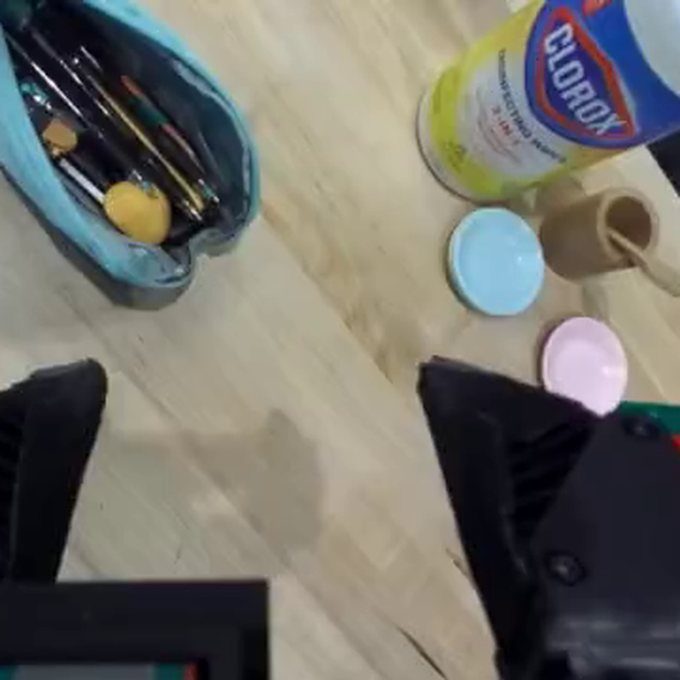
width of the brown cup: 2.1 inches
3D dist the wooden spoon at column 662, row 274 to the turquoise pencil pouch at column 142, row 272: 13.5 inches
